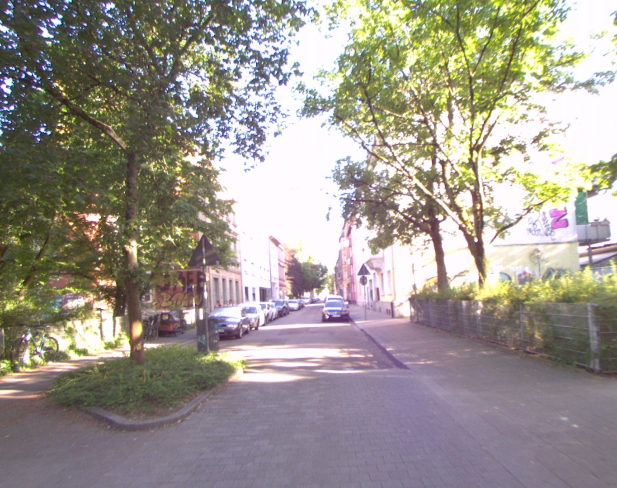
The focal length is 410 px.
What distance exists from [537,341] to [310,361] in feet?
19.1

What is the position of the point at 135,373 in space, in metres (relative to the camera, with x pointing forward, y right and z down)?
(7.82, -3.19, 2.43)

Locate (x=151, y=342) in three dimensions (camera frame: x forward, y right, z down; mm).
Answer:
(18165, -6713, 4298)

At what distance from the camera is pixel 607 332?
5902mm

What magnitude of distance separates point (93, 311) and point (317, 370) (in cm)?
1016

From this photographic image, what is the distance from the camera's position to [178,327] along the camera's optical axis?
65.8 ft

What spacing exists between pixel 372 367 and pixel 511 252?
682 inches

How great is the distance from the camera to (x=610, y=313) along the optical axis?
19.4 feet

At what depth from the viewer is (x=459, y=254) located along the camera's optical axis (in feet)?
77.8

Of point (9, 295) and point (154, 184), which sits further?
point (9, 295)

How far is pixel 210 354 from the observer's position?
944 cm

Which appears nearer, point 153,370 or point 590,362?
point 590,362

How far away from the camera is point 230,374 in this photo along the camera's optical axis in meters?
8.12

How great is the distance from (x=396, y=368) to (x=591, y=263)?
21.8m

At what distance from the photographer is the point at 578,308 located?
274 inches

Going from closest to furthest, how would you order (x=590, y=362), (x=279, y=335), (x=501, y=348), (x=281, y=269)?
(x=590, y=362) < (x=501, y=348) < (x=279, y=335) < (x=281, y=269)

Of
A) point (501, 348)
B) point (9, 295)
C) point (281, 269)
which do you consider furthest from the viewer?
point (281, 269)

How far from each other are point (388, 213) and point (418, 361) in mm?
11514

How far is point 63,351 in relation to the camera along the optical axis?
13.0 metres

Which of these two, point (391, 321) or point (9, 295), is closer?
point (9, 295)

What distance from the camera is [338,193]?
17370mm

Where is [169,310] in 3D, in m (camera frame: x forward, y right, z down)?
(24.05, -7.82, 3.86)

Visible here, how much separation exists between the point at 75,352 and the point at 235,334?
627 cm
